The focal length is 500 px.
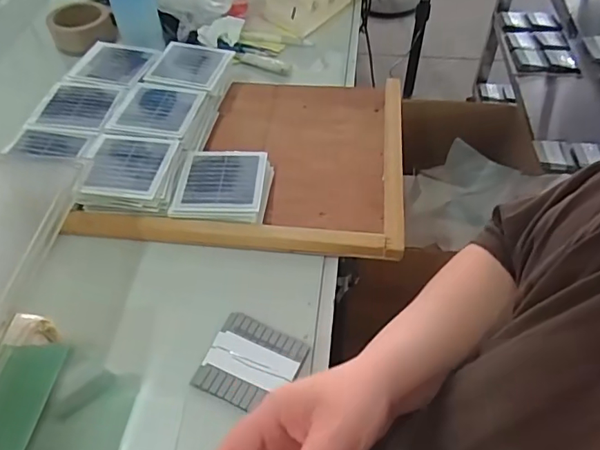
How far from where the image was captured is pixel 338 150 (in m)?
0.633

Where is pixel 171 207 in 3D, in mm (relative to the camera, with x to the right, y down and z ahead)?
(-139, -19, 540)

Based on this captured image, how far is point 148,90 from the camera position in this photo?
0.646 meters

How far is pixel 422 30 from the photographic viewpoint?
1.575 m

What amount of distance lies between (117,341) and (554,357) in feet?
1.209

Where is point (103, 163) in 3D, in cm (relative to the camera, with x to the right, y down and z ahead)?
(-21.9, -6.8, 55.5)

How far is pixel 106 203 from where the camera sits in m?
0.538

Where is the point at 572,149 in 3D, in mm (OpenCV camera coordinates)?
(645, -179, 1182)

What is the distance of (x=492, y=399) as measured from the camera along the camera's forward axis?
11.40 inches

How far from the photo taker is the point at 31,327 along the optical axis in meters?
0.414

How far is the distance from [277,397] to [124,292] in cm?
24.6

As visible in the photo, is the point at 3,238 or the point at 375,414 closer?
the point at 375,414

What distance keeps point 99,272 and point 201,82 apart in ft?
0.983

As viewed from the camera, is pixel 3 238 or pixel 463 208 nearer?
pixel 3 238

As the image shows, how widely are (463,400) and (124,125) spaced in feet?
1.581

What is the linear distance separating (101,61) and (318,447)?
630 mm

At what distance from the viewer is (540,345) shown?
0.890 feet

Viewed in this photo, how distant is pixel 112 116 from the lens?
2.005 feet

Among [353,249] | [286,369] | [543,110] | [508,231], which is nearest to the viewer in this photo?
[508,231]

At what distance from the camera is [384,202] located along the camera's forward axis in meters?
0.566

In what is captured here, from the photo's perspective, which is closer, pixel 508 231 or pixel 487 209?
pixel 508 231

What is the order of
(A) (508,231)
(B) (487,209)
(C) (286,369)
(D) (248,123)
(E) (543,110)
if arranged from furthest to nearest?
(E) (543,110)
(B) (487,209)
(D) (248,123)
(C) (286,369)
(A) (508,231)

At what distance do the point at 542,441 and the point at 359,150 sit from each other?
1.423 ft
